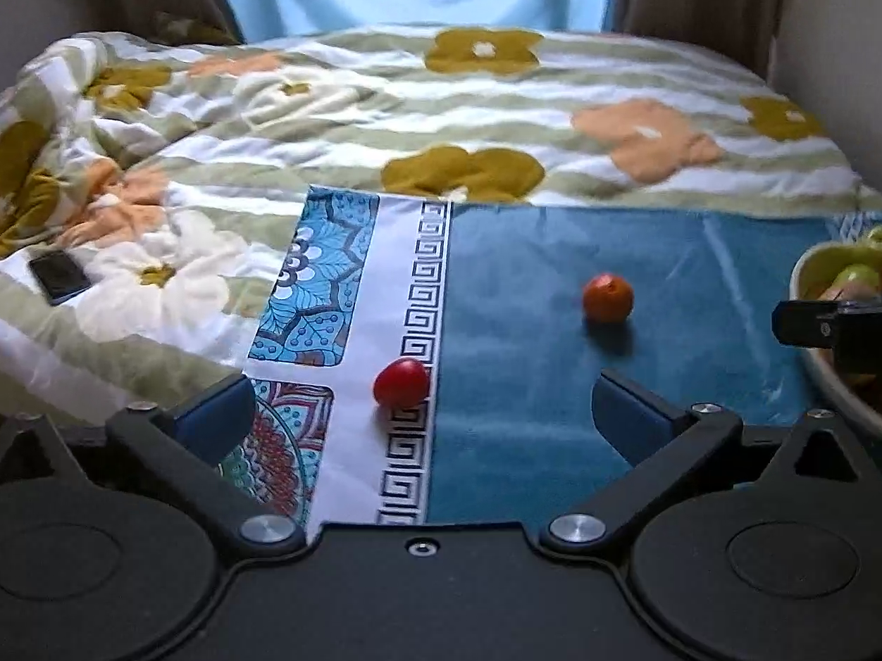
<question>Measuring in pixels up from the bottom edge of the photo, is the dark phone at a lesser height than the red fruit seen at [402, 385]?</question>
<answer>No.</answer>
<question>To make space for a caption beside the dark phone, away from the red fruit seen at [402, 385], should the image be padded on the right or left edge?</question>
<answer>Left.</answer>
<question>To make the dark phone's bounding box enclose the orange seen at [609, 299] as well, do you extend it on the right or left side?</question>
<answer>Right.</answer>
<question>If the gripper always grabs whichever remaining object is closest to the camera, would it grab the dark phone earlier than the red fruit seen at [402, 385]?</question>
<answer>No.</answer>
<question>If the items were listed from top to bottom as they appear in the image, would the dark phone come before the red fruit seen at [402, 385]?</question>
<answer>Yes.</answer>
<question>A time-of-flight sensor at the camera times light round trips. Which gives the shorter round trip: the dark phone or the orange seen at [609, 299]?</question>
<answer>The orange.</answer>
